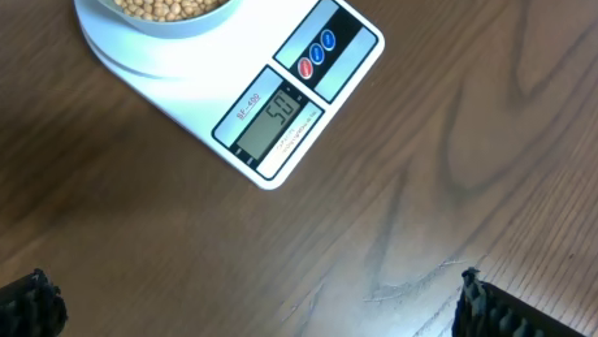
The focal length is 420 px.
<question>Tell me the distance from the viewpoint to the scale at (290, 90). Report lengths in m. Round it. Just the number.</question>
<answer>0.31</answer>
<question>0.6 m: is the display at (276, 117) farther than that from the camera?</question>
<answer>No.</answer>
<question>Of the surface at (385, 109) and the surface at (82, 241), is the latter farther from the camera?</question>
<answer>No.</answer>
